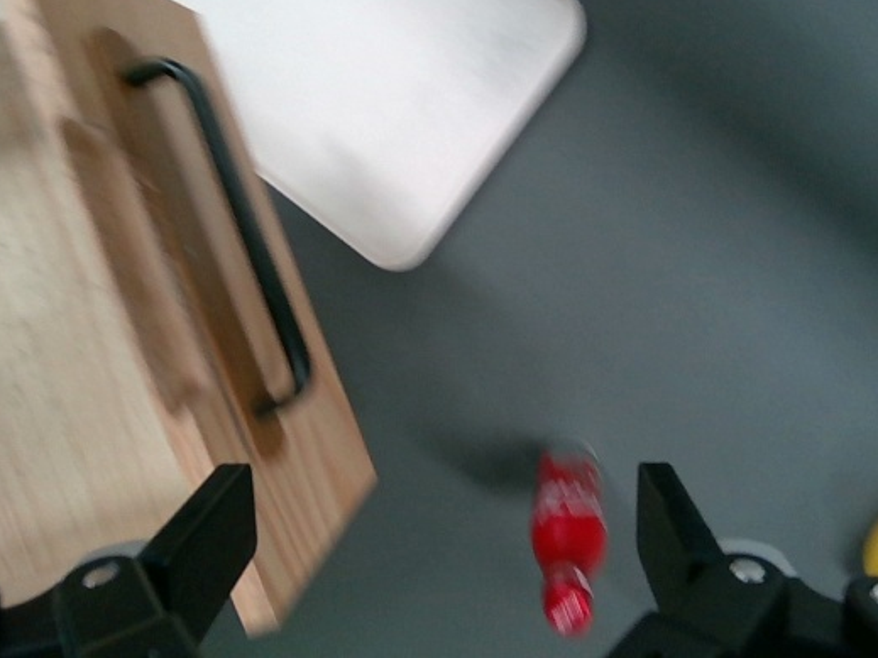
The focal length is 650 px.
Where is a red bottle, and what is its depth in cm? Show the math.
Pixel: (567, 515)
Opposite edges: (533, 542), (606, 542)
Apparent size = 606 − 533 = 73 px
True size ≈ 4.9 cm
Distance = focal length × true size ÷ apparent size = 650 × 4.9 ÷ 73 = 43.6 cm
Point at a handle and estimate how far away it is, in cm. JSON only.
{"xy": [146, 70], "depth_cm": 27.0}
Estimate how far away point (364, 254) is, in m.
0.561
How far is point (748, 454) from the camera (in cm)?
53.8
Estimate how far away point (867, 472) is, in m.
0.527
